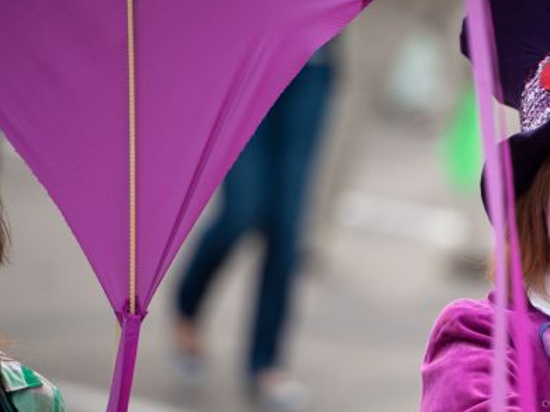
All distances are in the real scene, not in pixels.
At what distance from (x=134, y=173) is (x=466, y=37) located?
60cm

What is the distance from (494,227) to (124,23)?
2.79 feet

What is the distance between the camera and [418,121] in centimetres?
2138

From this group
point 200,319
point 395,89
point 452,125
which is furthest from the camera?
point 395,89

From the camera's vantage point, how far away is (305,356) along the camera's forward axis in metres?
14.5

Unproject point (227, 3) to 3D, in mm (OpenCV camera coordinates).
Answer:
(-79, -333, 5839)

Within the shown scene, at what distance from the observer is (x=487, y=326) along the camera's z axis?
553 cm

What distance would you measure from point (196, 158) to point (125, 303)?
278mm

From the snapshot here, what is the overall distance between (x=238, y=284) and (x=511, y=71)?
10434 mm

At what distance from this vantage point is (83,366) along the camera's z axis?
13.7 meters

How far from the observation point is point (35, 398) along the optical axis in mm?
5910

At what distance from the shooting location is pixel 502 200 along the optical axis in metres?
5.00

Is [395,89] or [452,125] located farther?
[395,89]

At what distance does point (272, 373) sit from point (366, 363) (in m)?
1.09

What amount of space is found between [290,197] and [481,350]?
7.65m

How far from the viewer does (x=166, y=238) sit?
5.65 m

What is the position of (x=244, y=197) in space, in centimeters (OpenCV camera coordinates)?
(-11, -3, 1302)

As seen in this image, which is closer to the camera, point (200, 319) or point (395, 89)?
point (200, 319)

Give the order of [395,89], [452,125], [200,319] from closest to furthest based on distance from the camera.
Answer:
[200,319]
[452,125]
[395,89]

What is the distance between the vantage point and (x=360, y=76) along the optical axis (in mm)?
15878

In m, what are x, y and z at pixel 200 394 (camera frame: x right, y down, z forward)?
(-0.28, 0.72, 13.51)

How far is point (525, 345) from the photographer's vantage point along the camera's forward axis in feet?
16.1
